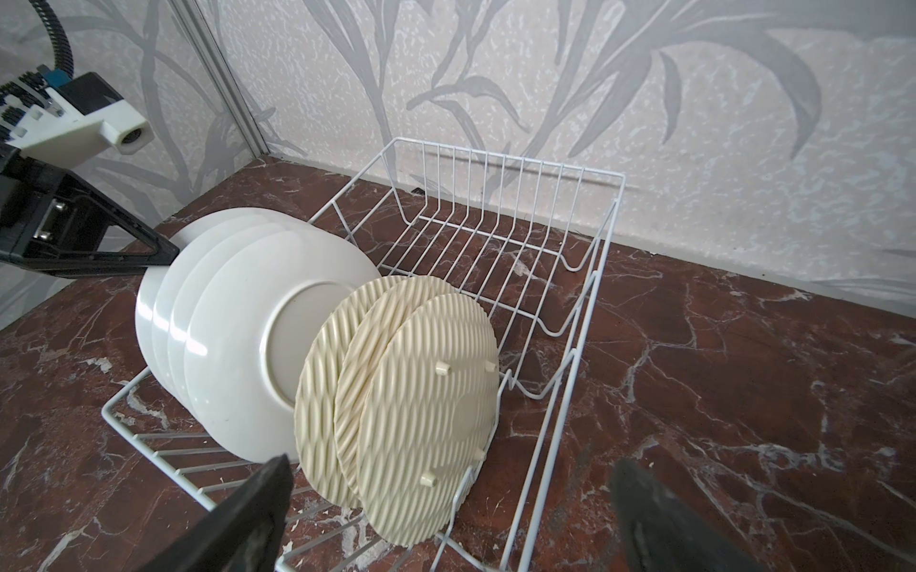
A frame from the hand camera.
From the end effector fingertips to the woven plates @ column 421, row 396 it is 117 mm.
